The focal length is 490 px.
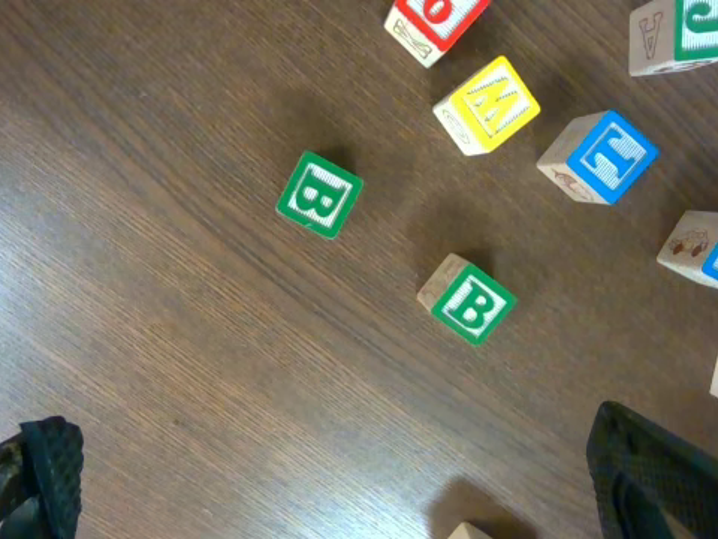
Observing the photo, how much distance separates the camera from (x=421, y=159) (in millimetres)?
245

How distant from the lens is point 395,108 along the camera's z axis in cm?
23.9

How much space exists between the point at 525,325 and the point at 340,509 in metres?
0.15

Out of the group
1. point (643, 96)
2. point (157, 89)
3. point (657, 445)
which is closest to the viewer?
point (657, 445)

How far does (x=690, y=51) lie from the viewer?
0.708 feet

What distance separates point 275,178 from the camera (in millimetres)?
240

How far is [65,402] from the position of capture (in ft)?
0.83

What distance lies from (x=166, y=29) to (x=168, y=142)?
53mm

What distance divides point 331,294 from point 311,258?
0.02 meters

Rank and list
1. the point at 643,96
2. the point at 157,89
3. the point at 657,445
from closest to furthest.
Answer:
the point at 657,445
the point at 157,89
the point at 643,96

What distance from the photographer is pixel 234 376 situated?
258 mm

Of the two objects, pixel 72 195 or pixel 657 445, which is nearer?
pixel 657 445

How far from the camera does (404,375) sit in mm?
265

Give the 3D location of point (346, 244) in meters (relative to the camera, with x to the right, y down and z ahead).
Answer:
(-0.007, -0.013, 0.249)

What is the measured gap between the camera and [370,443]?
0.890 feet

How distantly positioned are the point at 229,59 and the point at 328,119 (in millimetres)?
55

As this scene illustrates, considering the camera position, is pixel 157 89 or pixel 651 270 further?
pixel 651 270

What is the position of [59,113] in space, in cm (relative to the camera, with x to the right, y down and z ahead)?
(-14.6, -7.6, 22.5)

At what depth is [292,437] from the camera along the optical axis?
0.876ft

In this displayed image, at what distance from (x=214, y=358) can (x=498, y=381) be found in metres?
0.15

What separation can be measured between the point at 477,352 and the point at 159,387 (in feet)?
0.57

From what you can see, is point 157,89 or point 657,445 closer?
point 657,445

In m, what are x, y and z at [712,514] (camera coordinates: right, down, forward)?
(0.047, 0.032, 0.067)
